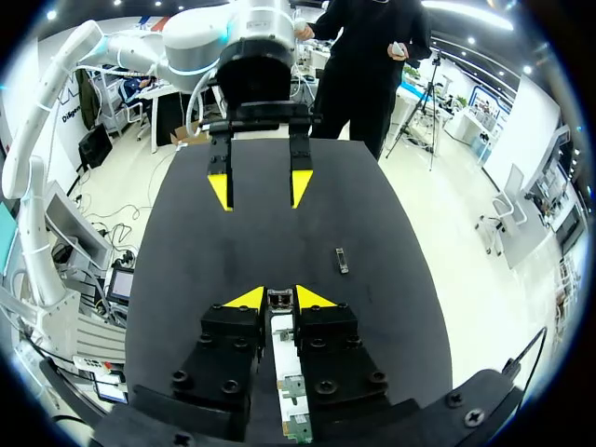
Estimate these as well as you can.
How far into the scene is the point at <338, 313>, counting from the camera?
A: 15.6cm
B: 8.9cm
B
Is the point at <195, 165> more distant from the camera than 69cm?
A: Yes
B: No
B
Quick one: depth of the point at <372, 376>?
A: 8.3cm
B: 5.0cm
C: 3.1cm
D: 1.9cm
B
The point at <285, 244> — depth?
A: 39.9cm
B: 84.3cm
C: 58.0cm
A
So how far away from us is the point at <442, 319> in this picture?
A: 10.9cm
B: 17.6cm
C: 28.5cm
C
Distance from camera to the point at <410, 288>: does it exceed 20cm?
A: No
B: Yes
B
